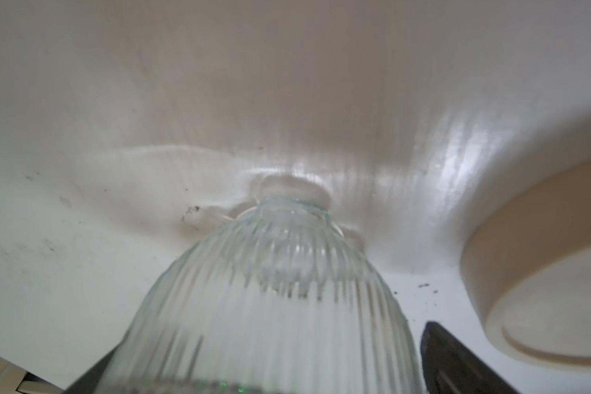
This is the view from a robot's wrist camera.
### Fingertips to the beige round lid at [583, 317], what's the distance? A rough figure will do.
4 in.

